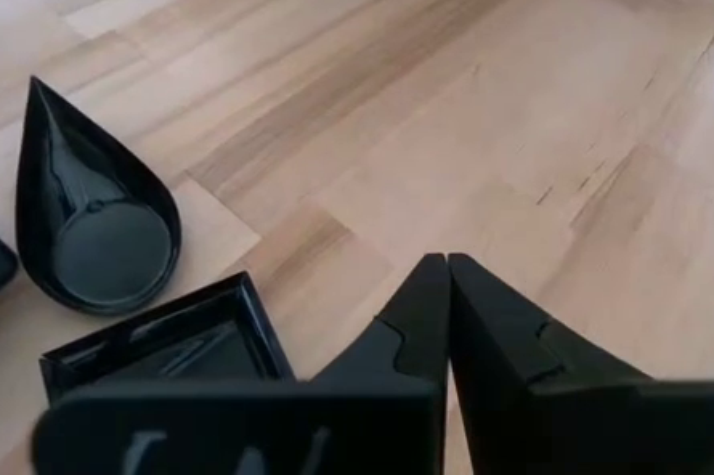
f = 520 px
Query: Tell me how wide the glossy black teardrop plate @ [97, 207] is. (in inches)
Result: 2.6 in
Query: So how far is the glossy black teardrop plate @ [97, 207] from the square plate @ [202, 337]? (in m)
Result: 0.064 m
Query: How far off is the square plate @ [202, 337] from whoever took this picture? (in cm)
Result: 17.2 cm
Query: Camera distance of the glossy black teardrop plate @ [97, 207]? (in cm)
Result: 18.8 cm
